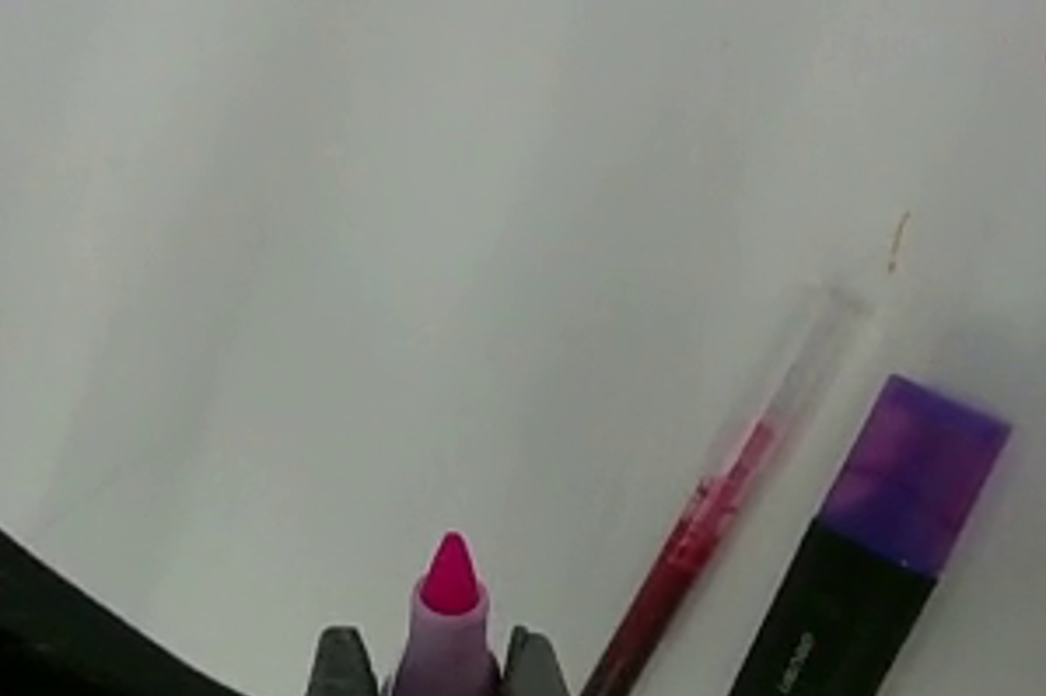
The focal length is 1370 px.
> I need the width of the small purple cap at pixel (921, 456). I need it in mm.
Best guess: 25 mm.
> distance from camera to the red pen at pixel (799, 372) in mm?
Maybe 290 mm.
> how far away is the small purple cap at pixel (921, 456) from the camera in this shot
I need it in mm.
I'd say 256 mm.
